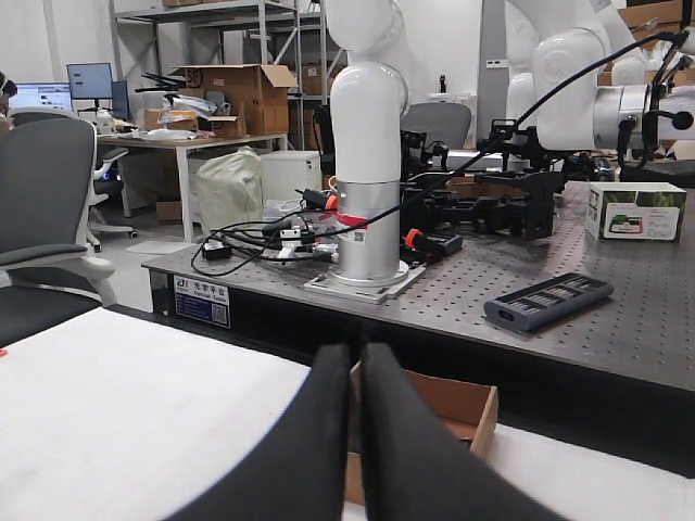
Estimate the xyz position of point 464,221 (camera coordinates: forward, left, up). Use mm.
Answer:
(1096, -228, 34)

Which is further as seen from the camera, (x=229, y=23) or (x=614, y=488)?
(x=229, y=23)

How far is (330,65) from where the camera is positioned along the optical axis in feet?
16.627

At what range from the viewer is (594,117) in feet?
2.193

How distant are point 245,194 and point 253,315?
3098 millimetres

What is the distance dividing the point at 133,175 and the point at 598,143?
4.243 meters

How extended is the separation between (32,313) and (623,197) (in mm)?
1584

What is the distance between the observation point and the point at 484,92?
14.861ft

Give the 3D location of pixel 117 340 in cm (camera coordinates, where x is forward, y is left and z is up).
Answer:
(76.5, 33.5, -14.5)

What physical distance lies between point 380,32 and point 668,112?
0.347 metres

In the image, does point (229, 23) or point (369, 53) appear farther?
point (229, 23)

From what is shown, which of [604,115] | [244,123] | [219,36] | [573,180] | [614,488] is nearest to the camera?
[614,488]

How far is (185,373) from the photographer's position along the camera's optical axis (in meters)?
0.674

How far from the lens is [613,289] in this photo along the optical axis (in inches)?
28.94

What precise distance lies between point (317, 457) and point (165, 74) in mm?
5639

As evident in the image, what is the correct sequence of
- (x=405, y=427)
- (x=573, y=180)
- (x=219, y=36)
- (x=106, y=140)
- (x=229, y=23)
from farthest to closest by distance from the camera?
1. (x=219, y=36)
2. (x=229, y=23)
3. (x=106, y=140)
4. (x=573, y=180)
5. (x=405, y=427)

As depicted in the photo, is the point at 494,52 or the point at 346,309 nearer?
the point at 346,309

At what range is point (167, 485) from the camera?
0.487 m

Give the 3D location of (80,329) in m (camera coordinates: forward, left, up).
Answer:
(0.801, 0.406, -0.136)

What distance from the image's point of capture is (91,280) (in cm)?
164.6

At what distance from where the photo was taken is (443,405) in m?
0.571

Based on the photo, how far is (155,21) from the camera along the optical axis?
196.69 inches

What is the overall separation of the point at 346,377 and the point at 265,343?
2.209ft
